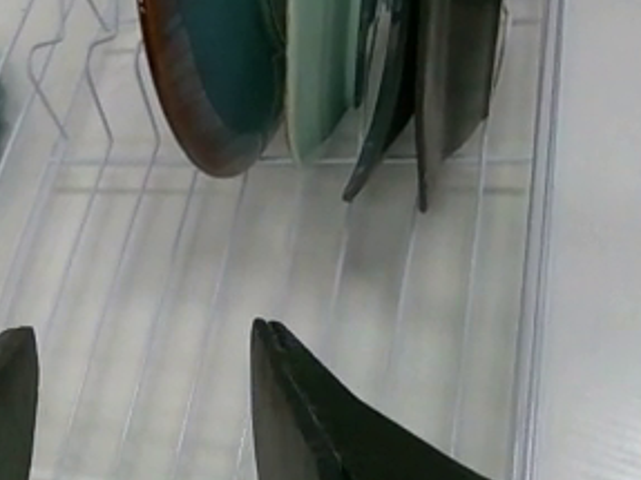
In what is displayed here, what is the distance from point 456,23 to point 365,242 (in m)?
0.160

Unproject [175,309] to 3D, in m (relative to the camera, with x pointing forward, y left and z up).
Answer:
(0.462, 0.077, -0.037)

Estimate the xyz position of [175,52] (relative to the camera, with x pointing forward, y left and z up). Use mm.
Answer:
(340, 57, 73)

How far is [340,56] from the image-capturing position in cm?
36.1

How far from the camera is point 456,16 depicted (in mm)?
315

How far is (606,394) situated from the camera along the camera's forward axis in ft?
1.281

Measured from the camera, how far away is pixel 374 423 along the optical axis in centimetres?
10.2

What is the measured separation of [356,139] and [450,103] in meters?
0.138

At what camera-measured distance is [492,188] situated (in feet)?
1.491

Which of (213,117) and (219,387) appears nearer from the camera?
(213,117)

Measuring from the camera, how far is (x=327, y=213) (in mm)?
471

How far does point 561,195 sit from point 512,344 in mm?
80

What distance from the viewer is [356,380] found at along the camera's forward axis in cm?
41.9

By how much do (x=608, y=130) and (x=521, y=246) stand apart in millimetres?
75

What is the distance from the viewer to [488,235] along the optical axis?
0.442 meters

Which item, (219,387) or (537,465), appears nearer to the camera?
(537,465)

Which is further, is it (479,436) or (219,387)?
(219,387)

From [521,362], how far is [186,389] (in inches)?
6.21

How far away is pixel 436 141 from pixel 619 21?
17.6cm

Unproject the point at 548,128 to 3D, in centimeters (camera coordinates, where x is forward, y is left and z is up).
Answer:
(46.1, -11.1, 5.6)

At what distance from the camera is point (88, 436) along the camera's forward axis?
43.6 cm
